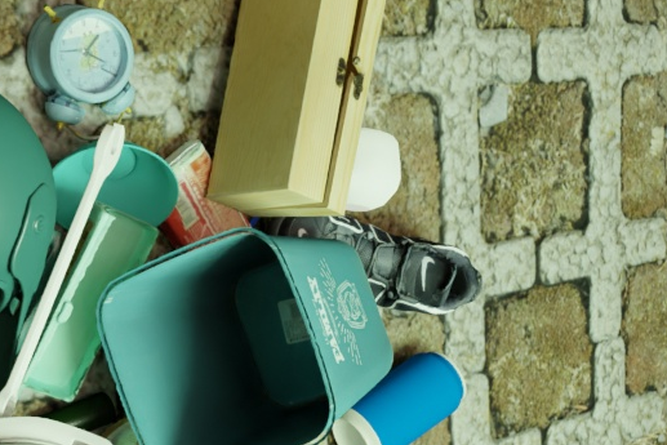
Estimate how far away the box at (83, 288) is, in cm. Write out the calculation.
Edge pixels: (127, 216), (53, 399)
Actual size across the line of sight ~ 17.8 cm
Size in pixels = sqrt((127 - 53)**2 + (399 - 216)**2) = 197 px
Focal length ~ 1180 px
Depth = focal length * actual size / size in pixels = 1180 * 17.8 / 197 = 106.6 cm
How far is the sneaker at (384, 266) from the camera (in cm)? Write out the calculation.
Edge pixels: (254, 225), (480, 290)
Actual size across the line of sight ~ 24.5 cm
Size in pixels = sqrt((480 - 254)**2 + (290 - 225)**2) = 235 px
Depth = focal length * actual size / size in pixels = 1180 * 24.5 / 235 = 123.0 cm
